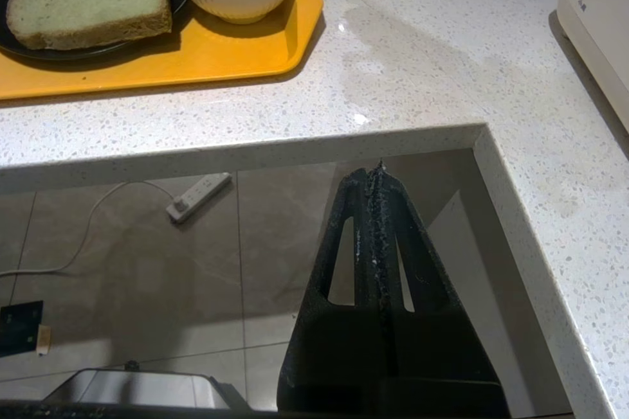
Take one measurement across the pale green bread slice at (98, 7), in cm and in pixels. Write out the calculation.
True size: about 14.5 cm
Endpoints: (6, 17), (168, 0)
Size in pixels = sqrt((168 - 6)^2 + (17 - 0)^2) = 163 px
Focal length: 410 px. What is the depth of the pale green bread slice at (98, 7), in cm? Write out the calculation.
Depth = focal length * true size / size in pixels = 410 * 14.5 / 163 = 36.5 cm
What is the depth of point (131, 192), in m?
1.311
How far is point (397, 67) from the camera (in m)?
0.398
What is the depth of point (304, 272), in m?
1.208
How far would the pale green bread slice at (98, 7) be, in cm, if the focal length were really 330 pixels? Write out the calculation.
Depth = focal length * true size / size in pixels = 330 * 14.5 / 163 = 29.4 cm
